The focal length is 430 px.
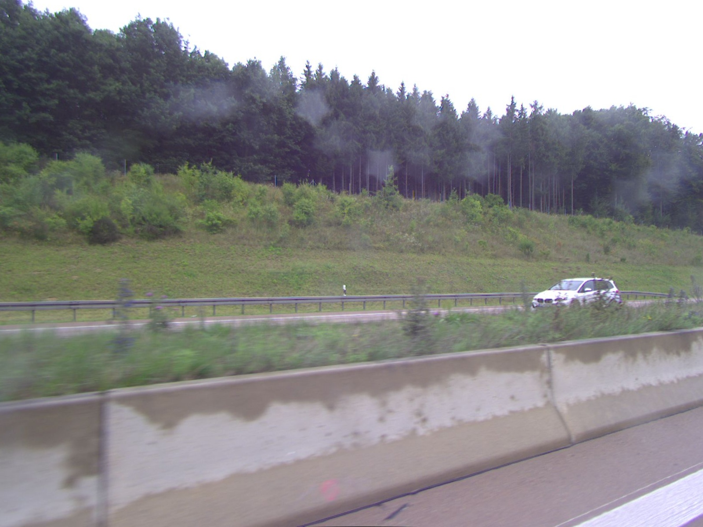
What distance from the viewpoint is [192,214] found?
114 ft

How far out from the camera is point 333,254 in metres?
34.3

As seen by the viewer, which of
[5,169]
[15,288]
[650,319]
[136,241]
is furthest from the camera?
[5,169]

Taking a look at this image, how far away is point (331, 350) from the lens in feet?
10.5

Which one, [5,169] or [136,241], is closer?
[136,241]

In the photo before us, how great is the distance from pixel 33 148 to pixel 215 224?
14.8 m

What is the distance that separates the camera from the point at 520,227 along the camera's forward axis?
57.9 meters

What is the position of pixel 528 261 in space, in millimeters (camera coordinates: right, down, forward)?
(18501, -163, 44558)

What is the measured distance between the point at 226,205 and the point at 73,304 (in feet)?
71.1

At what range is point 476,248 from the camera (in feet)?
144

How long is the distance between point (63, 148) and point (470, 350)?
47.5 metres

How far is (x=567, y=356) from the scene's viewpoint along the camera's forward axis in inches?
159

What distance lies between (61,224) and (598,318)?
2980 centimetres

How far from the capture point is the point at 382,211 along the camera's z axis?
46.8 meters

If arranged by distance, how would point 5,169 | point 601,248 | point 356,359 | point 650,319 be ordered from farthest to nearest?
1. point 601,248
2. point 5,169
3. point 650,319
4. point 356,359

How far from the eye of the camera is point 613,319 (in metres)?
4.97

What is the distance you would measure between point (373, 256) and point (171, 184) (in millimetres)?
19267

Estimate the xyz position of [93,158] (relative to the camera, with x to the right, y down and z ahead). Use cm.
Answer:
(-2047, -803, 3510)

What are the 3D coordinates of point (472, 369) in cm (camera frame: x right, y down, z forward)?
(99, 82, 347)

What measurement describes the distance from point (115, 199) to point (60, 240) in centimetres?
532

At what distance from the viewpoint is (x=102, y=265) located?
24990mm

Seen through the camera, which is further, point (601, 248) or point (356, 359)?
point (601, 248)

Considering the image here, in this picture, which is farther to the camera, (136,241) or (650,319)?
(136,241)
